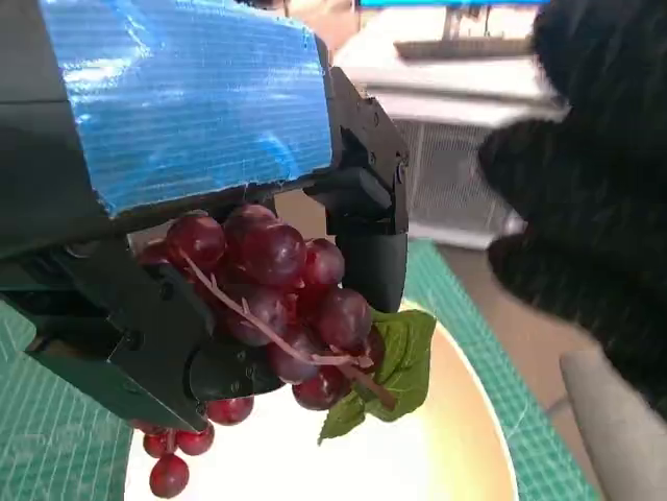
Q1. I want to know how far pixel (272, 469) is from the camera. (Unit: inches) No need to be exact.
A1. 12 inches

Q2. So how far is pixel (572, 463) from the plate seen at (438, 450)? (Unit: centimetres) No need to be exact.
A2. 10 centimetres

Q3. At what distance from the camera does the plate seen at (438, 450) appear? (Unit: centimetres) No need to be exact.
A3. 29 centimetres

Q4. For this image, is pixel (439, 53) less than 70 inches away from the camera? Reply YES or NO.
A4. YES

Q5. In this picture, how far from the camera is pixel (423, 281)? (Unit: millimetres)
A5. 460 millimetres

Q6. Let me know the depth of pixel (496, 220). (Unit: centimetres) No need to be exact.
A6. 146 centimetres

